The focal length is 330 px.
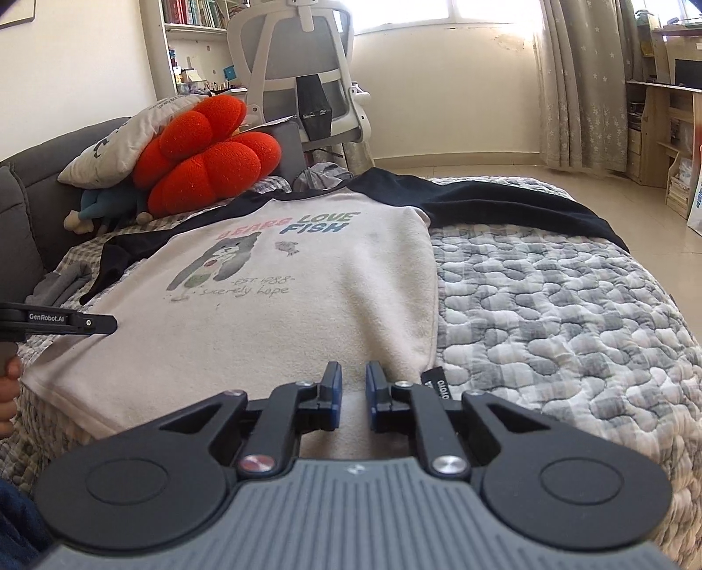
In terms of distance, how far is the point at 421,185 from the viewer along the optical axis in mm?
408

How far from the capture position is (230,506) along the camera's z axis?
1.73 inches

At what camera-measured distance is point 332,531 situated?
40 mm

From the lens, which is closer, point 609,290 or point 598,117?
point 609,290

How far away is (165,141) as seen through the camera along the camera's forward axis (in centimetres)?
60.3

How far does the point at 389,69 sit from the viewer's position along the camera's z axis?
1.877m

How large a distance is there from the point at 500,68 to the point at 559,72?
44.3cm

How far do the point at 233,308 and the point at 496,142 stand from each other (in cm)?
230.8

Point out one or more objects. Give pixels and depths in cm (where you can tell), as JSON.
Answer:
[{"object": "grey quilted bed", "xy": [549, 307], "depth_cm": 18.4}, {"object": "black side label", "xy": [432, 379]}, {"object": "office chair", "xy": [303, 75], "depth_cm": 99.6}]

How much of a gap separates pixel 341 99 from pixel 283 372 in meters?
1.252

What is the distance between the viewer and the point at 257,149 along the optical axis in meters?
0.679

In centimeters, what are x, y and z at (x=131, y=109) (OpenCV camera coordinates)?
(-101.9, -83.4, 106.1)

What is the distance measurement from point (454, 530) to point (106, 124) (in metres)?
1.396

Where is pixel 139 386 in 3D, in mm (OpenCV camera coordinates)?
(-145, 64, 179)

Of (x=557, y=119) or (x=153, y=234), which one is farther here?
(x=557, y=119)

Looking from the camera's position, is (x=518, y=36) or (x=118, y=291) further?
(x=518, y=36)

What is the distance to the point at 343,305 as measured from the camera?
0.708 feet

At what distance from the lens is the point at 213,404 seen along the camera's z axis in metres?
0.079
